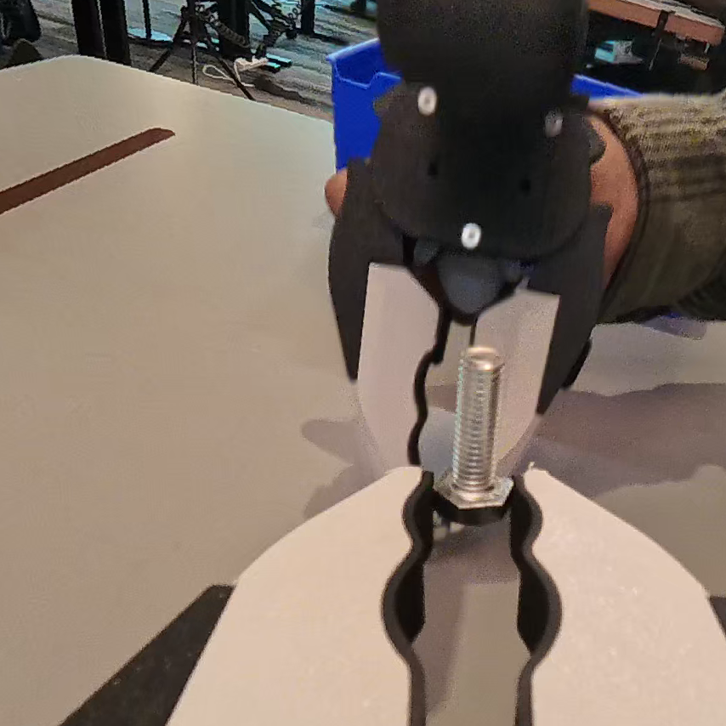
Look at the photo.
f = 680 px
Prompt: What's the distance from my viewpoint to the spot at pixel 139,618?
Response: 229 mm

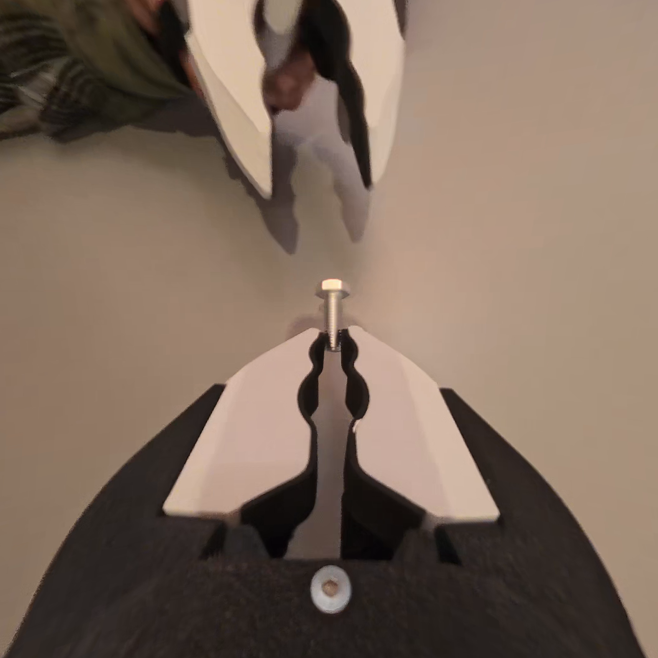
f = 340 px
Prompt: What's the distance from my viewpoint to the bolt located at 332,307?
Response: 143 mm

